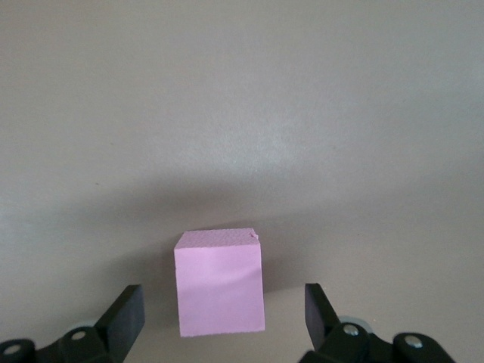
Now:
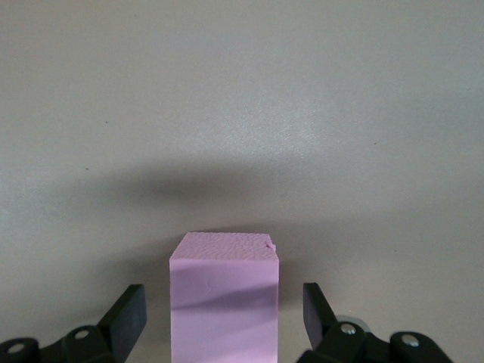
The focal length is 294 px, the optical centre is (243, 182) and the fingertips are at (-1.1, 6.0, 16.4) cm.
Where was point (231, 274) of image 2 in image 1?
[224, 257]
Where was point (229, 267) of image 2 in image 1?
[222, 251]
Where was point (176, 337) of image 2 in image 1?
[183, 312]
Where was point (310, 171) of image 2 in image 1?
[283, 174]
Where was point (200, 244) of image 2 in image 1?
[196, 238]
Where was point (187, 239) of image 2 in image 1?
[186, 235]
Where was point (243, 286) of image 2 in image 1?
[233, 266]
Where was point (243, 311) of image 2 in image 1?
[235, 287]
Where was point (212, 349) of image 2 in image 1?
[213, 320]
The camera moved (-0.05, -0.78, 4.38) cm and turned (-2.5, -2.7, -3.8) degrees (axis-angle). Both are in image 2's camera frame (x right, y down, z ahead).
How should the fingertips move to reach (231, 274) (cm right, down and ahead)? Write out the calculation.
In image 1: (224, 257)
Lens distortion: small
Corrected for the turn = (224, 257) rotated by (2.5, 2.7, 3.8) degrees = (234, 242)
Disparity in y = 242 - 274 = -32 px
Pixels from centre = 242 - 182 = 60 px
Depth = (focal length · move down - pixels from centre · move ahead) / disparity = (294 · (-0.78) - 60 · 4.38) / (-32) = (-229.32 - 262.8) / (-32) = -492.12 / (-32) = 15.4 cm
Right of the camera = (x - centre x) · depth / focal length = (231 - 243) · 15.4 / 294 = -0.6 cm
Down from the camera = (y - centre y) · depth / focal length = (274 - 182) · 15.4 / 294 = 4.8 cm
Offset = (right, down, depth) - fingertips = (-0.6, 4.8, 15.4) - (-1.1, 6.0, 16.4) = (0.5, -1.2, -1.0) cm
Would closing now pinch that exact spot? maybe
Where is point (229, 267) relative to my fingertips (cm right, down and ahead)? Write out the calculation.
In image 1: (222, 251)
Lens distortion: small
Corrected for the turn = (222, 251) rotated by (2.5, 2.7, 3.8) degrees = (232, 236)
Disparity in y = 236 - 267 = -31 px
Pixels from centre = 236 - 182 = 54 px
Depth = (focal length · move down - pixels from centre · move ahead) / disparity = (294 · (-0.78) - 54 · 4.38) / (-31) = (-229.32 - 236.52) / (-31) = -465.84 / (-31) = 15.0 cm
Right of the camera = (x - centre x) · depth / focal length = (229 - 243) · 15.0 / 294 = -0.7 cm
Down from the camera = (y - centre y) · depth / focal length = (267 - 182) · 15.0 / 294 = 4.3 cm
Offset = (right, down, depth) - fingertips = (-0.7, 4.3, 15.0) - (-1.1, 6.0, 16.4) = (0.4, -1.7, -1.4) cm
Would closing now pinch that exact spot? maybe
